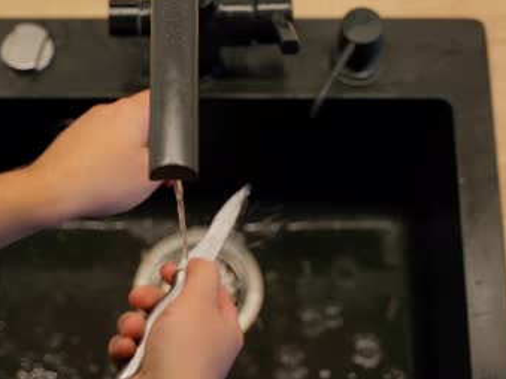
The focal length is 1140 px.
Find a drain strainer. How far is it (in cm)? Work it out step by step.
Pixel: (229, 270)
Edges: (148, 251), (261, 287)
Size in the image = sqrt((261 - 148)^2 + (287 - 251)^2) = 119 px
Actual size: about 10.8 cm
Depth = focal length * actual size / size in the image = 1140 * 10.8 / 119 = 103.5 cm
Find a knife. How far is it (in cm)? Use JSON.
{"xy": [199, 251], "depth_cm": 95.3}
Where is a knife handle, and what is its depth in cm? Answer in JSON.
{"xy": [150, 323], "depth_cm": 91.7}
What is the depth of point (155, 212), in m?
1.065
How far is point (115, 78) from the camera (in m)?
0.952
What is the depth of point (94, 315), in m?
1.022
